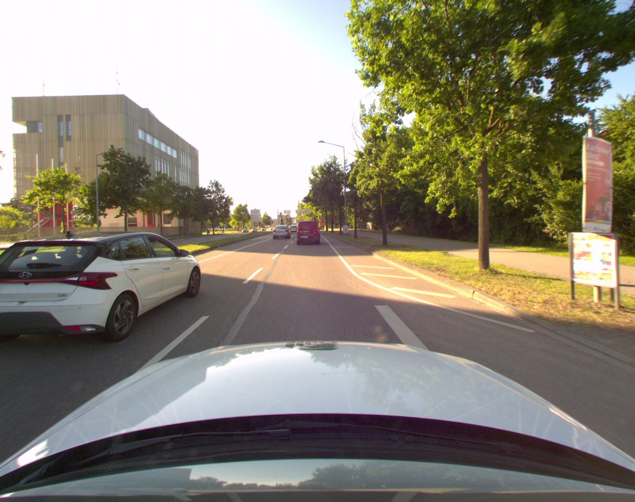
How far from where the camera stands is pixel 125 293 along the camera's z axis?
4.32 metres

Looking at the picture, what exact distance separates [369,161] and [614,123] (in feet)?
38.7

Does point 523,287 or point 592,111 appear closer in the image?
point 592,111

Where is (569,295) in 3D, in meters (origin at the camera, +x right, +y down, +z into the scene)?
(4.57, 0.78, 6.04)

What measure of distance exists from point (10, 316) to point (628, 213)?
18.1 meters

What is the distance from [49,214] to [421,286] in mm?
63787

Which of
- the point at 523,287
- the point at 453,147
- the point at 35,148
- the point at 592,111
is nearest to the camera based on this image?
the point at 592,111

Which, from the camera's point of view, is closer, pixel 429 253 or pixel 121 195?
pixel 429 253

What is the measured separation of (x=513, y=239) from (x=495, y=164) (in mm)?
11501

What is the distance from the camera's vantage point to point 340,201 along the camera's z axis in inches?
1513

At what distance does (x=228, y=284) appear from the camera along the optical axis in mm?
8317

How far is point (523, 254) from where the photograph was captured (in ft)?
42.8

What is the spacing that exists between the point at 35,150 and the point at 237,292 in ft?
202

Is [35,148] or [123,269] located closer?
[123,269]

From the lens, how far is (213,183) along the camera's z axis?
7630cm

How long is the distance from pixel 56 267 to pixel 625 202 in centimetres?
1729

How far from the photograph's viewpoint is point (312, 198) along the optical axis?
5849 cm

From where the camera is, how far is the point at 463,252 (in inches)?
581

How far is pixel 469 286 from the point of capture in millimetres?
6927

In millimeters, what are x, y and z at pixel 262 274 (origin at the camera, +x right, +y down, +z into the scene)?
(-1703, 705, 9820)

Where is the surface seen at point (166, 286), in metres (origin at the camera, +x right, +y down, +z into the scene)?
(-2.65, 0.59, 5.54)

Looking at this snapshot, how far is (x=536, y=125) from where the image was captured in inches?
299

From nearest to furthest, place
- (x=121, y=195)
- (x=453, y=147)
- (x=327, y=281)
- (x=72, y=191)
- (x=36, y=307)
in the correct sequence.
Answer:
(x=36, y=307), (x=327, y=281), (x=453, y=147), (x=72, y=191), (x=121, y=195)
